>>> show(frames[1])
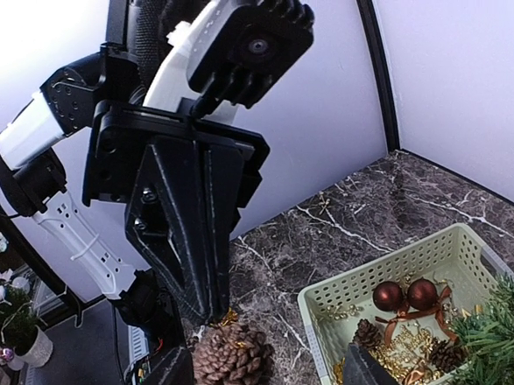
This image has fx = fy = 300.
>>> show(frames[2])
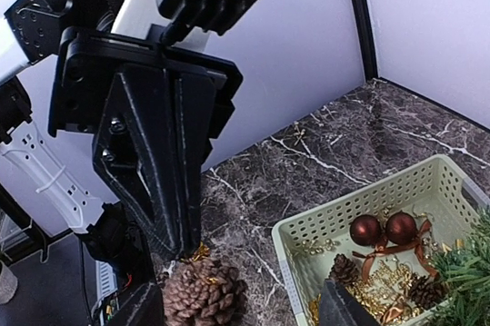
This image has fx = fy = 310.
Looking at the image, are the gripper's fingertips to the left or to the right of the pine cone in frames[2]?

Left

